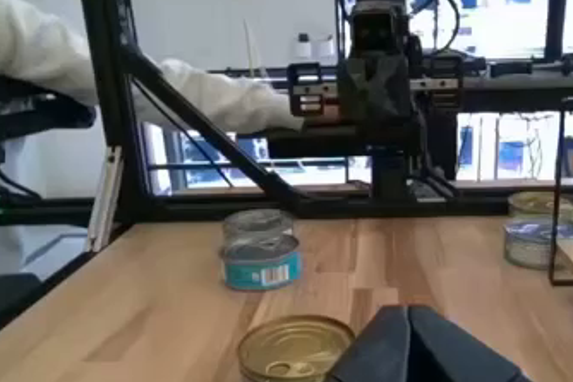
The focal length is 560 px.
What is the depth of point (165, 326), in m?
0.493
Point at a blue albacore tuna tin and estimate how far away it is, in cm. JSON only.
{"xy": [263, 262], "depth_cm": 55.2}
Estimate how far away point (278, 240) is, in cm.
58.8
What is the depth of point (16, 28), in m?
0.748
